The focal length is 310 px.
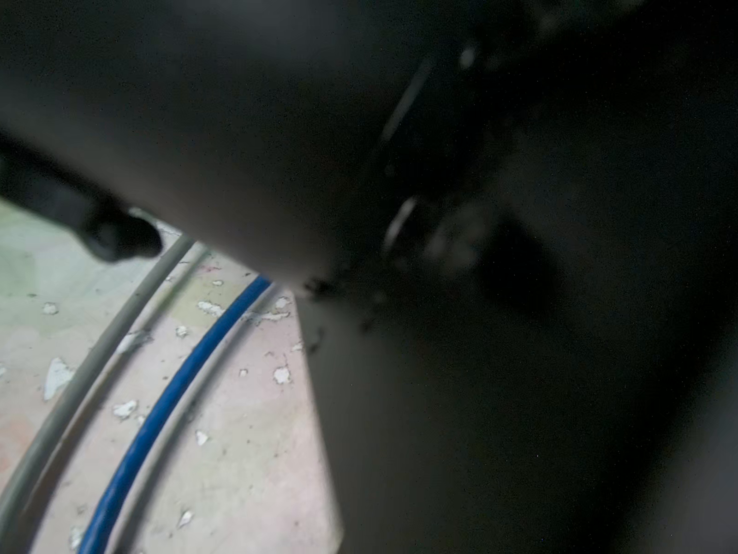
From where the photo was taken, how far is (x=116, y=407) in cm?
12.3

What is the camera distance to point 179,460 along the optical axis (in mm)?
111

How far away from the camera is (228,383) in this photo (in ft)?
0.419

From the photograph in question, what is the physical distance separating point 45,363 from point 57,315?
0.022 m

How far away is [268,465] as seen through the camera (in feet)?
0.359

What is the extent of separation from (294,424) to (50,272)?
0.138 m

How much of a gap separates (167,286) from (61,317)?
39mm

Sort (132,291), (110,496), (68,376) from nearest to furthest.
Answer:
1. (110,496)
2. (68,376)
3. (132,291)

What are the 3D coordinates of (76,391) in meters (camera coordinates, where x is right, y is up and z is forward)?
(-0.107, -0.040, 0.126)

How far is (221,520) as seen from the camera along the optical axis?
0.329ft

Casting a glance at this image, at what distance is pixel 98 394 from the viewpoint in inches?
4.95

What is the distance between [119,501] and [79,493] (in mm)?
14

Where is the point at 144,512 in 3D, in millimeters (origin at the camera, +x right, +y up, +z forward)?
(-69, -69, 102)

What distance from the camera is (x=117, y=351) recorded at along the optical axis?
0.136 m

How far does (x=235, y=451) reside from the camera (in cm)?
11.2

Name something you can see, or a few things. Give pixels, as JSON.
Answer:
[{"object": "blue cable", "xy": [167, 407]}, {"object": "grey cable", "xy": [72, 393]}]

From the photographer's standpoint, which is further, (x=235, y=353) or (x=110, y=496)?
(x=235, y=353)

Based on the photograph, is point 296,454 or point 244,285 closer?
point 296,454
